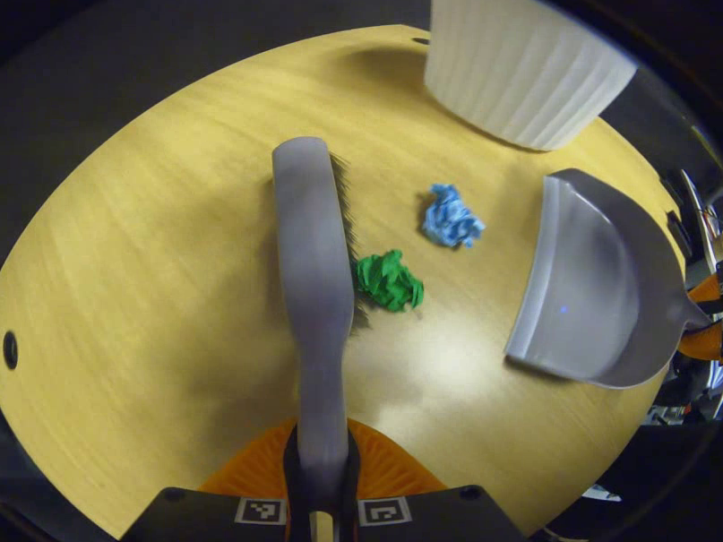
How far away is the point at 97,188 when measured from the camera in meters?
0.176

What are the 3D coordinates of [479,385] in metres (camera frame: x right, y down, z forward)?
(0.085, 0.086, 0.172)

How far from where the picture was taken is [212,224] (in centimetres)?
17.7

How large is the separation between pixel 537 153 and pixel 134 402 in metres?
0.465

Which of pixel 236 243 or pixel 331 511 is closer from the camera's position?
pixel 331 511

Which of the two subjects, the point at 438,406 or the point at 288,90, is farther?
the point at 288,90

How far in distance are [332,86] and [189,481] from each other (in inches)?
17.07

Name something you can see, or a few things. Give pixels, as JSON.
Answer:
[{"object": "green scrap", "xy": [389, 280]}, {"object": "broom", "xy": [312, 246]}]

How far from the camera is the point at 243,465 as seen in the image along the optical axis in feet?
0.251

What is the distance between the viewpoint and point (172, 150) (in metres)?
0.195

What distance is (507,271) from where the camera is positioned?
0.203 meters

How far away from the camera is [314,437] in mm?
94

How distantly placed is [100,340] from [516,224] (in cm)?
35.4

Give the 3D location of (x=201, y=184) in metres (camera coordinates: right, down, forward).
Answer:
(-0.120, -0.079, 0.187)

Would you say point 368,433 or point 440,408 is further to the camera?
point 440,408

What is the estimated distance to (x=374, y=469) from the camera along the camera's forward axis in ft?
0.270

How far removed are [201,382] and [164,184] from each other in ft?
0.583

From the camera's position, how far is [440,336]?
0.594 ft
